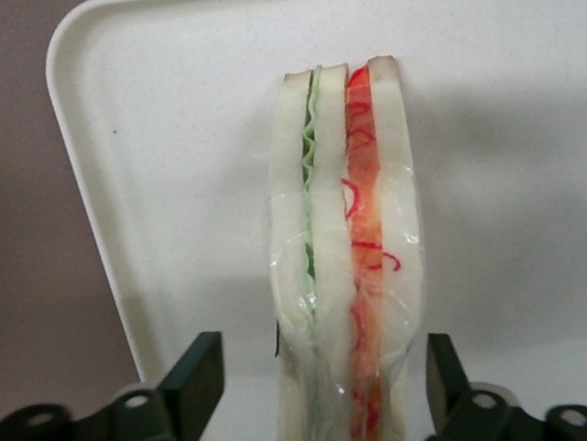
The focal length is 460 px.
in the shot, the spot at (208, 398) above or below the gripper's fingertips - Below.
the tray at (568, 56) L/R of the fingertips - Right.
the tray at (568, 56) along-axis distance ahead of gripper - 0.042m.
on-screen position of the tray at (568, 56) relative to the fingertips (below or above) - Above.
